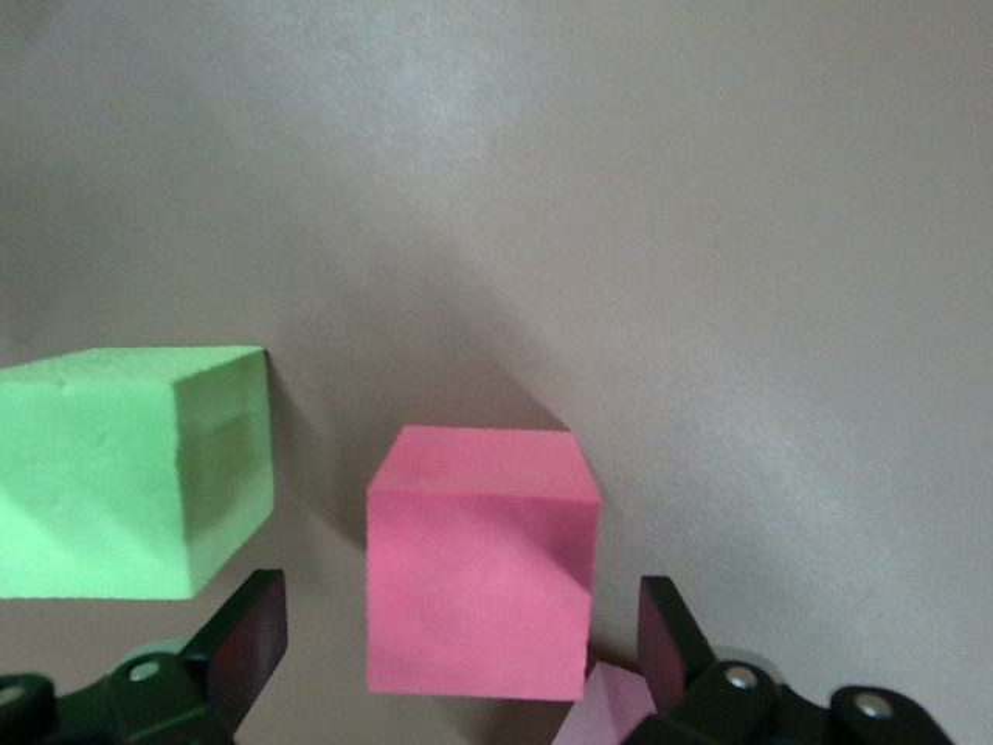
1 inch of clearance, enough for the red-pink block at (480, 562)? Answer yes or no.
No.
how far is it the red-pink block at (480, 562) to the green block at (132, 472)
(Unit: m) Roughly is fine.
Approximately 0.09 metres.
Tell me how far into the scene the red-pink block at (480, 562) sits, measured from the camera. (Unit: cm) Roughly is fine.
Approximately 16 centimetres.
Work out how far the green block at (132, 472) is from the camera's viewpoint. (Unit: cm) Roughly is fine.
Approximately 15 centimetres.
